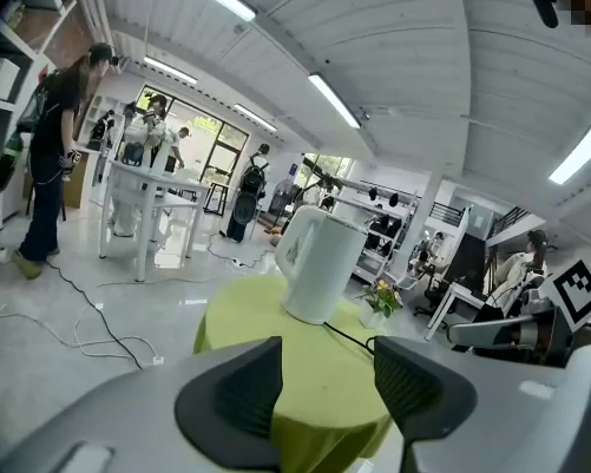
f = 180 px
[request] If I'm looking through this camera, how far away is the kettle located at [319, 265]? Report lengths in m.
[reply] About 0.374 m.
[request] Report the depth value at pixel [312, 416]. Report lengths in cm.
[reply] About 16.8 cm.
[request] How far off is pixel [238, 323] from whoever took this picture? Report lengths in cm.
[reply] About 31.6 cm.
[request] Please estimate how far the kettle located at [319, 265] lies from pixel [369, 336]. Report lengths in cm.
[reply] About 24.6 cm.
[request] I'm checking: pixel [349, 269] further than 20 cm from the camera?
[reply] Yes.
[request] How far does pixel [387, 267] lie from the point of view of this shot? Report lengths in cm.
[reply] About 282.7 cm.
